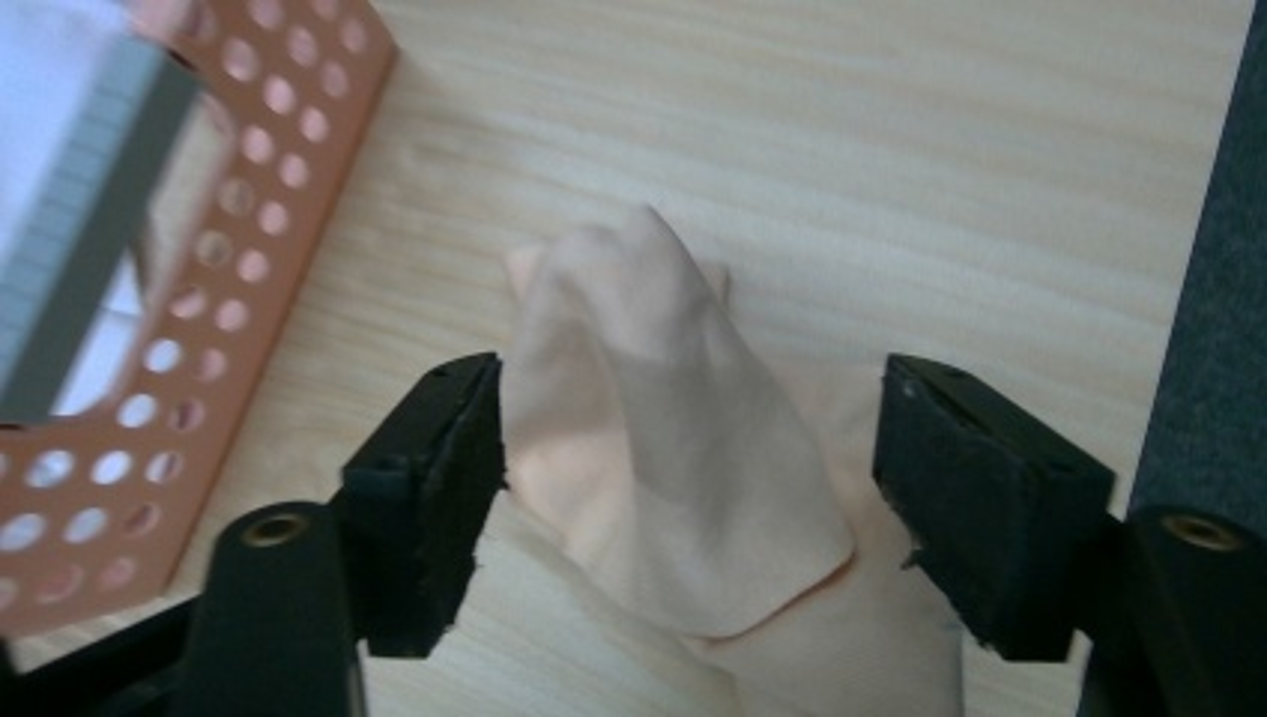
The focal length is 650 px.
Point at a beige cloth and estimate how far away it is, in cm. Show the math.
Position in the image: (691, 482)
Endpoints: (518, 294), (959, 666)
Apparent size = √((959 − 518)² + (666 − 294)²) = 577 px
True size ≈ 14.8 cm
Distance = focal length × true size ÷ apparent size = 650 × 14.8 ÷ 577 = 16.7 cm
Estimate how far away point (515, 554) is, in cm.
18.0
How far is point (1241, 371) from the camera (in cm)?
74.2
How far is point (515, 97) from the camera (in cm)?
20.5
